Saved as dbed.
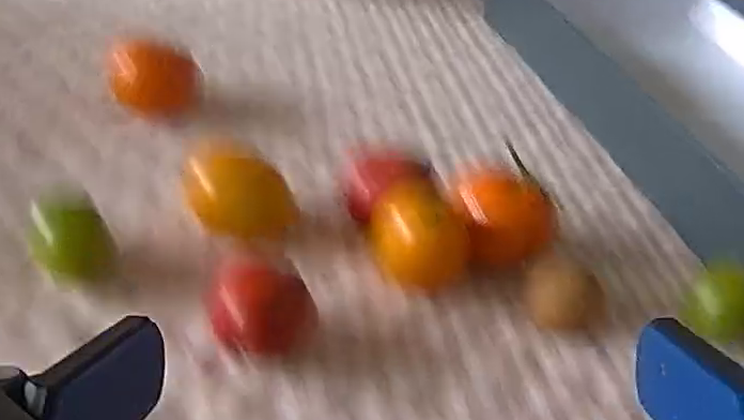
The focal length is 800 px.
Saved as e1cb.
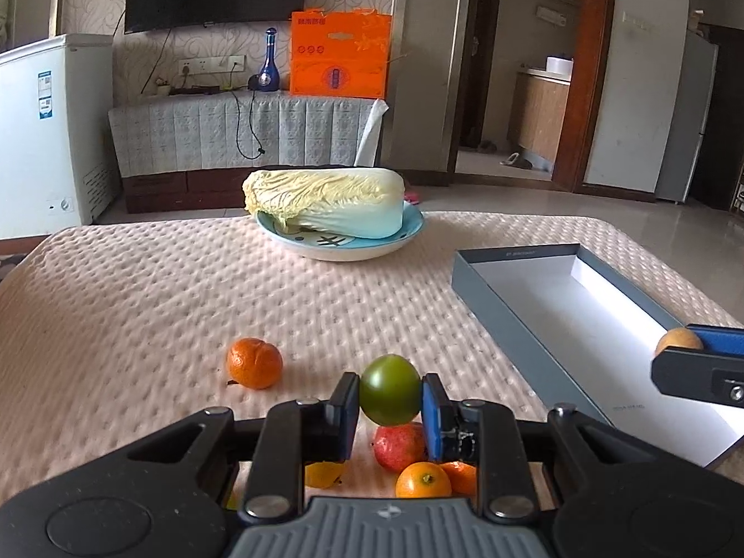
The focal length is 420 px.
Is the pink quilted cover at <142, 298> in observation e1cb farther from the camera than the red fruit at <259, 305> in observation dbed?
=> Yes
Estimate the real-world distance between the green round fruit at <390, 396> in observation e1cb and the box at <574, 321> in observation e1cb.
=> 31.0 centimetres
